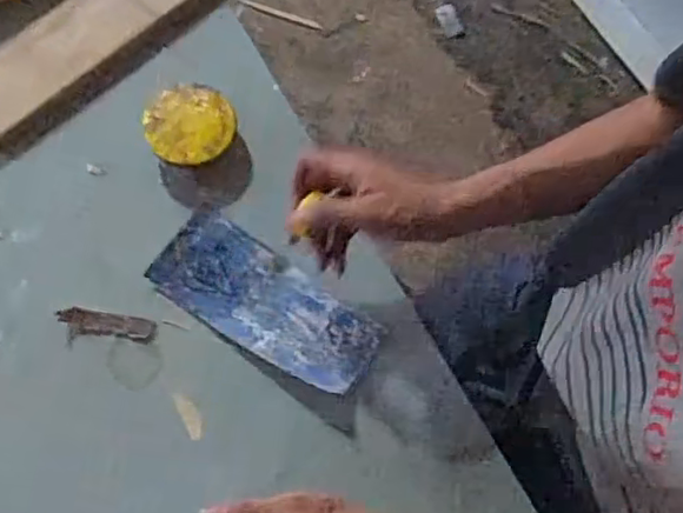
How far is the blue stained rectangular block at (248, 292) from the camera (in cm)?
64.7
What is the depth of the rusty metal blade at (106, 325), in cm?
63.6
